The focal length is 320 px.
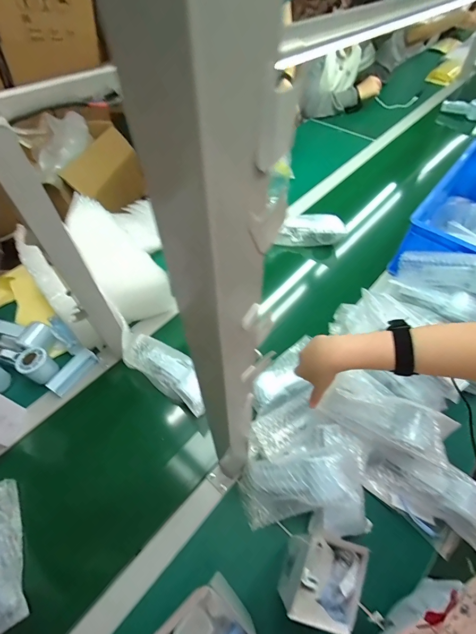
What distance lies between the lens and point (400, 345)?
39.4 cm

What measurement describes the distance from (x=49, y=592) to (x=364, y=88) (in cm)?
174.8

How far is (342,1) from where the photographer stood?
1.18 metres

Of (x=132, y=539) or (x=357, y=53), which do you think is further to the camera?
(x=357, y=53)

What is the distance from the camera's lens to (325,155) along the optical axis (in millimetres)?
1505

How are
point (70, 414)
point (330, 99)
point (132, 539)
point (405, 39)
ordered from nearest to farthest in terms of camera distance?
point (132, 539) < point (70, 414) < point (330, 99) < point (405, 39)

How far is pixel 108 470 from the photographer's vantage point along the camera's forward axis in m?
0.73

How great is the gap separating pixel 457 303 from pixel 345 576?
0.54 metres

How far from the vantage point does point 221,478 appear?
1.849ft

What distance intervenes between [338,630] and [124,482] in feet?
1.84

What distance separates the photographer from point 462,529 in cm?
48.7

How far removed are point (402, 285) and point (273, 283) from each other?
494 millimetres

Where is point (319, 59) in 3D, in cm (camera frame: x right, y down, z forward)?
(31.0, -98.7, 123.9)

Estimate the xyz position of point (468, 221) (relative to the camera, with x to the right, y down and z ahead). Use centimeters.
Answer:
(56.5, -23.5, 79.3)

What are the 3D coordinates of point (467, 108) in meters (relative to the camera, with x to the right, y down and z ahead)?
(0.903, -0.821, 1.276)

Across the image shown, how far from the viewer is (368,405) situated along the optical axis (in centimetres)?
49.9

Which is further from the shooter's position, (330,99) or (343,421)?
(330,99)

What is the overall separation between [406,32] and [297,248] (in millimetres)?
1757

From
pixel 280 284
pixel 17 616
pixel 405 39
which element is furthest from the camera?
pixel 405 39

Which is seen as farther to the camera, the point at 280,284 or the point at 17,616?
the point at 280,284

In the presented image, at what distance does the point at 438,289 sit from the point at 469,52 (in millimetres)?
1761

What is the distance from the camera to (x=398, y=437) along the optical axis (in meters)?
0.46

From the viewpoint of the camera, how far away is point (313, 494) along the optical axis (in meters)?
0.45
